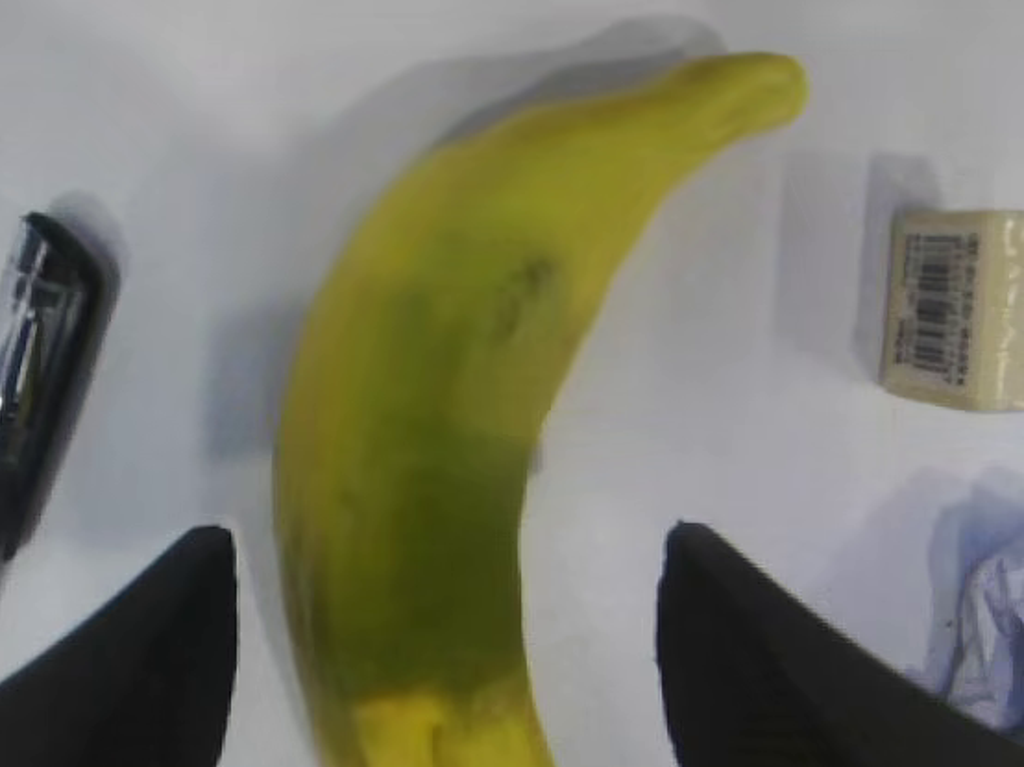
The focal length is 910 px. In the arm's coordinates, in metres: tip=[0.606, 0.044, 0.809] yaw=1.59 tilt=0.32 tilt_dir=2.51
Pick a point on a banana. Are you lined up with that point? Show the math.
Banana: pixel (479, 435)
Where the gripper would land: (450, 590)
Error right in the image ≈ 0.002 m
Error up in the image ≈ 0.022 m
Image right, in the arm's axes = (cos(yaw), sin(yaw)) = (cos(1.59), sin(1.59)) = (-0.019, 1.000)
Image up, in the arm's axes = (-sin(yaw), cos(yaw)) = (-1.000, -0.019)
Move = error right · image right + error up · image up = 0.002 · (-0.019, 1.000) + 0.022 · (-1.000, -0.019) = (-0.022, 0.002) m
Goal = tip + move = (0.606, 0.044) + (-0.022, 0.002) = (0.584, 0.046) m
Length of the move = √((-0.022)² + 0.002²) = 0.022 m
Lined up (within 0.02 m)? 0.022 ≥ 0.02, so no
